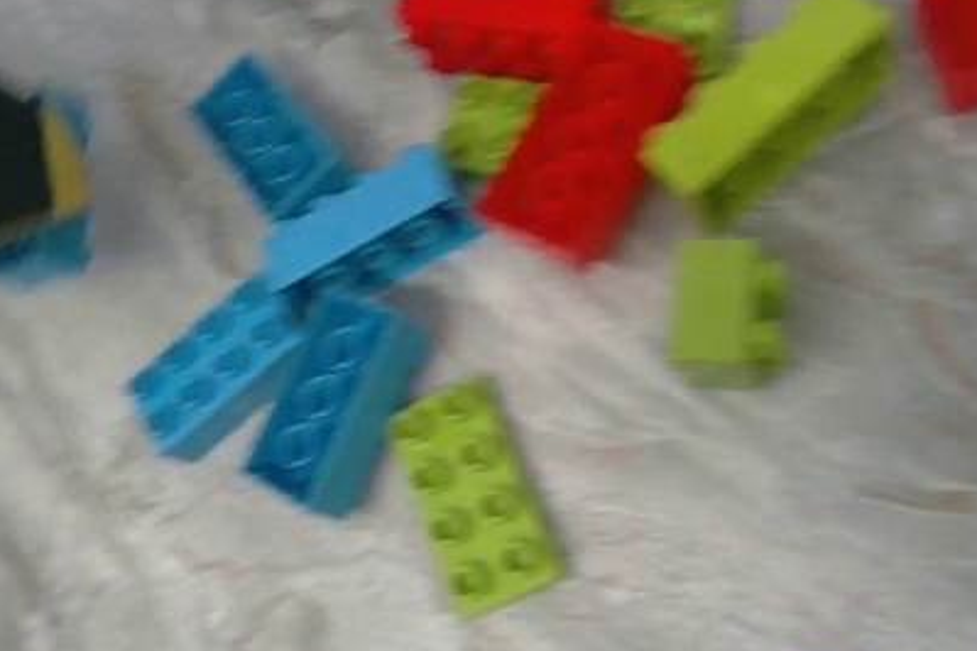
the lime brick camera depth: 271 millimeters
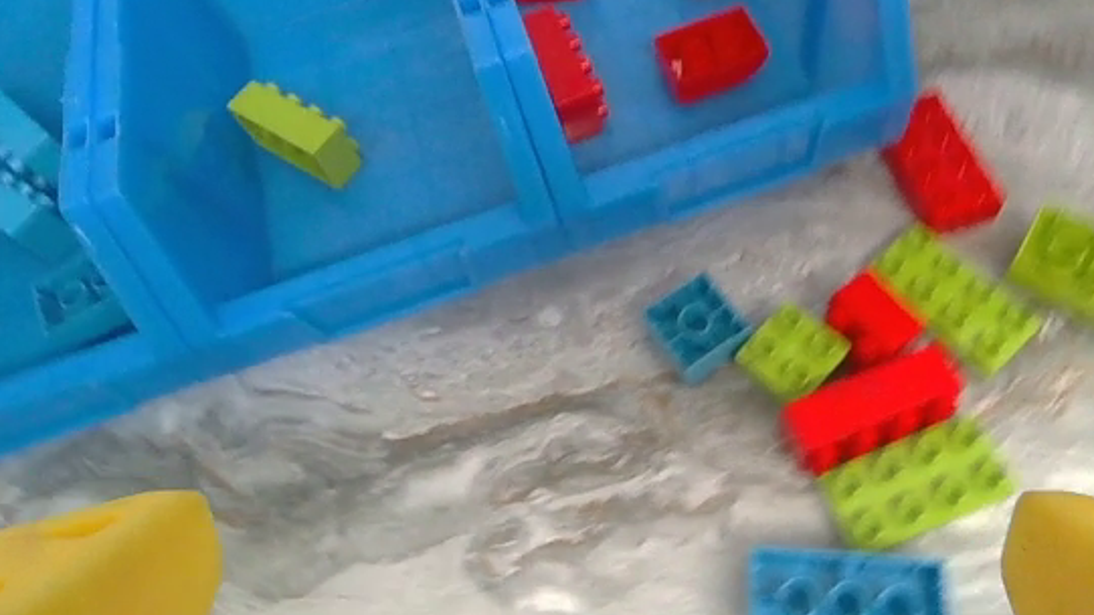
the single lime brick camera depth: 379 millimeters
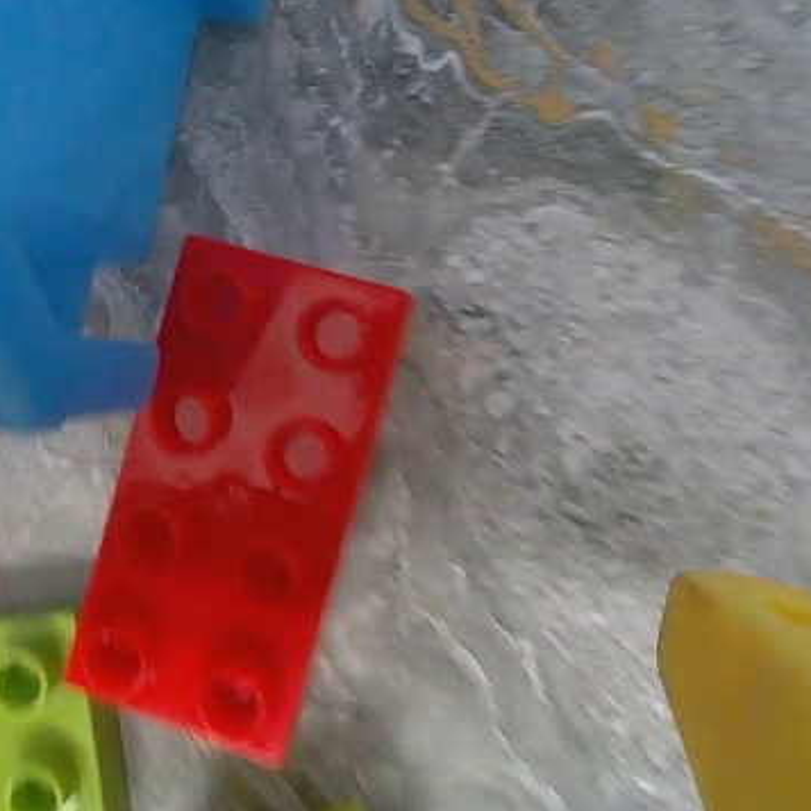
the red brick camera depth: 116 millimeters
